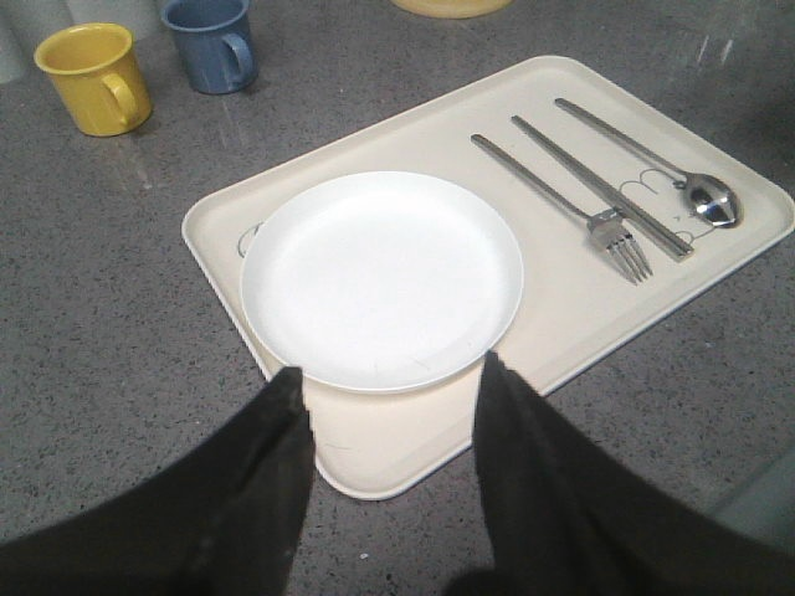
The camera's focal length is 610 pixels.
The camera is 12.7 inches above the work surface.
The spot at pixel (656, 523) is 9.8 inches above the work surface.
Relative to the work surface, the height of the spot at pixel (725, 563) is 10.0 inches.
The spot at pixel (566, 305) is 0.0 inches above the work surface.
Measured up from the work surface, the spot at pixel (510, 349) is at 0.0 inches.
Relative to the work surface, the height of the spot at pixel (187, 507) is 9.9 inches.
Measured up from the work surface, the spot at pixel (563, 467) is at 9.5 inches.
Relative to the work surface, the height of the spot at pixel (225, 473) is 9.7 inches.
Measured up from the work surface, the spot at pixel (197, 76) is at 0.8 inches.
